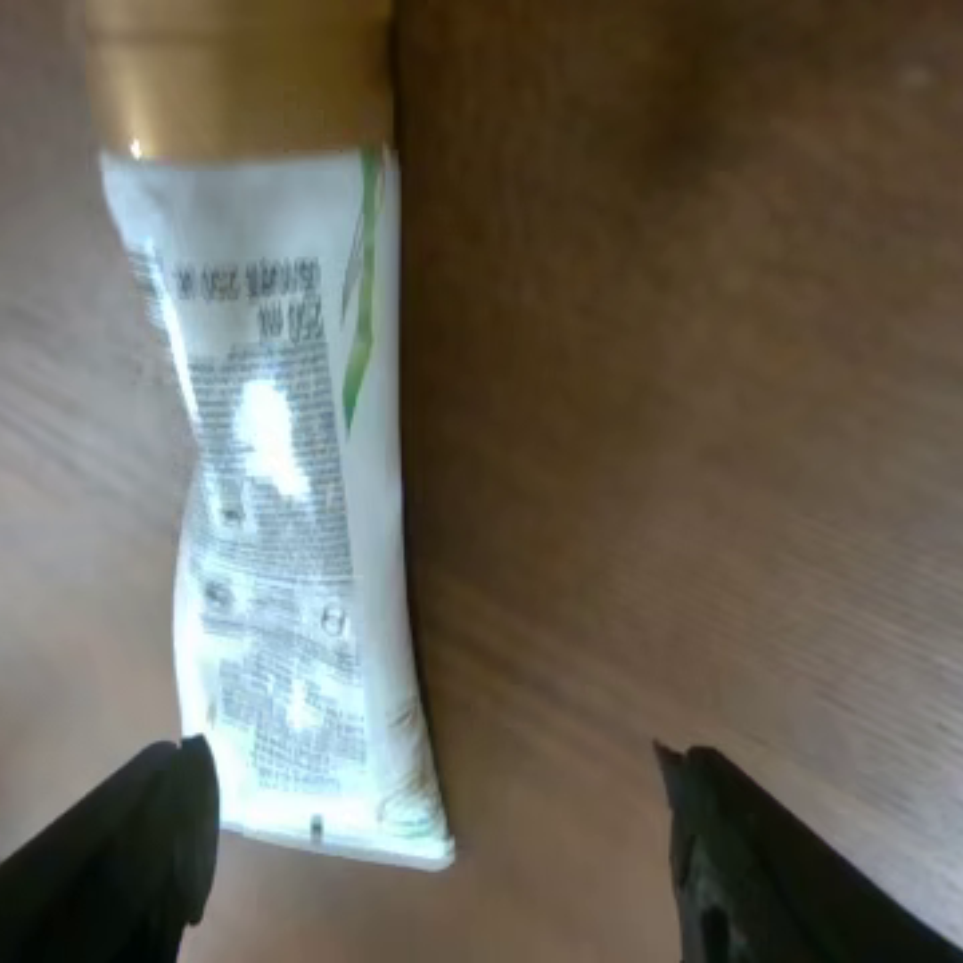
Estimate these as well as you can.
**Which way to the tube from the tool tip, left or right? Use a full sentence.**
In the photo, the tube is found to the left of the gripper.

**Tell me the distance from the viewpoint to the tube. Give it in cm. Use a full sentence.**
The z-distance from the camera to the tube is 12.1 cm.

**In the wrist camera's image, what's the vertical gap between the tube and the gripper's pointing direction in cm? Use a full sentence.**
In the wrist camera image, the vertical offset of the tube from the gripper's pointing line is 7.1 cm up.

